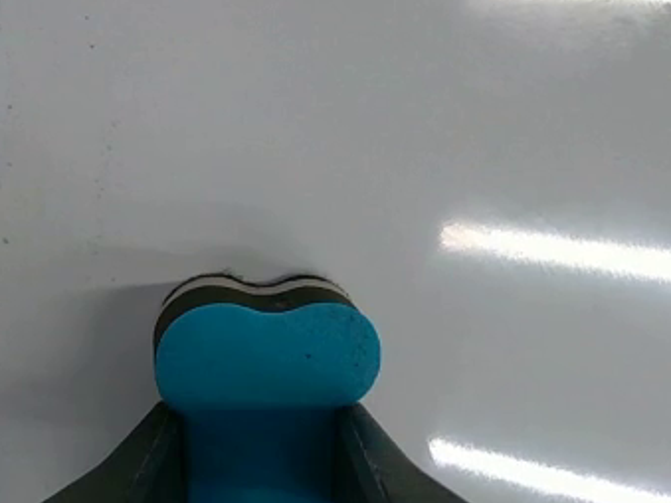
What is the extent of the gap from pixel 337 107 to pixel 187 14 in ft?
0.098

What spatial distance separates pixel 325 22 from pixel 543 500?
0.113 meters

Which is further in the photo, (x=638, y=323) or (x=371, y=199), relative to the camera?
(x=638, y=323)

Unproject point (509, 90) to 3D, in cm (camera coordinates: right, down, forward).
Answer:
(3.1, -2.9, 14.8)

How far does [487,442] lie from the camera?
166mm

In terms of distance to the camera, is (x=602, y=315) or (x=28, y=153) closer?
(x=28, y=153)

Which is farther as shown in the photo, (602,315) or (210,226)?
(602,315)

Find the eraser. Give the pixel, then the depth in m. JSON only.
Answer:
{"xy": [264, 434], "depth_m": 0.137}

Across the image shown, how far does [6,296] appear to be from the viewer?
0.128 m

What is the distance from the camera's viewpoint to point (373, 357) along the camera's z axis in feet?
0.450

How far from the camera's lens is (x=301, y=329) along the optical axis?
0.133 metres

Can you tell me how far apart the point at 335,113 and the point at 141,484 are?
73 millimetres

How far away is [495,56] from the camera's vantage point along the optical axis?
5.74 inches

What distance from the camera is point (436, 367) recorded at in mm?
158

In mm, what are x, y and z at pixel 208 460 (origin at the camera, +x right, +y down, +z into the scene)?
(-23, 37, 135)

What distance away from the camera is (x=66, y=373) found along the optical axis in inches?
5.29

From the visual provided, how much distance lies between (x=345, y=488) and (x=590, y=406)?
79 millimetres

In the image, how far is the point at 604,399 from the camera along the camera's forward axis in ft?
0.567
